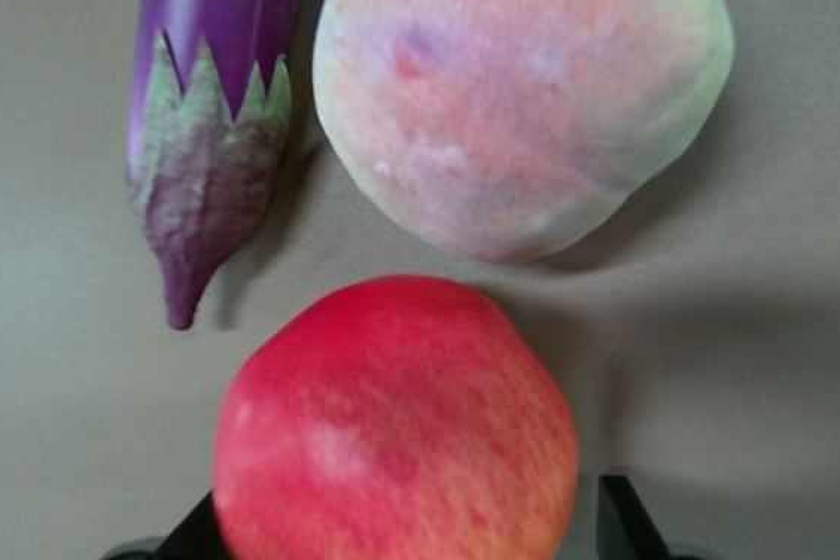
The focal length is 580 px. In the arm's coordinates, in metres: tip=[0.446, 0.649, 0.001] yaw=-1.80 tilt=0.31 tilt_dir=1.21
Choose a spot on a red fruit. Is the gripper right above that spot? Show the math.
Red fruit: pixel (396, 478)
Where the gripper would land: (433, 486)
Offset right in the picture: about 0.016 m (as if seen from straight overhead; perspective puts the point's pixel left of the landing spot)
Offset up in the picture: about 0.029 m
Picture right, in the arm's axes = (cos(yaw), sin(yaw)) = (cos(-1.80), sin(-1.80)) = (-0.227, -0.974)
Picture up, in the arm's axes = (-sin(yaw), cos(yaw)) = (0.974, -0.227)
Move = offset right * picture right + offset up * picture up = 0.016 * (-0.227, -0.974) + 0.029 * (0.974, -0.227) = (0.025, -0.022) m
New position = tip + move = (0.446, 0.649) + (0.025, -0.022) = (0.471, 0.627) m
Distance to move = sqrt(0.025^2 + (-0.022)^2) = 0.033 m
Lined up (within 0.02 m)? 0.033 >= 0.02, so no
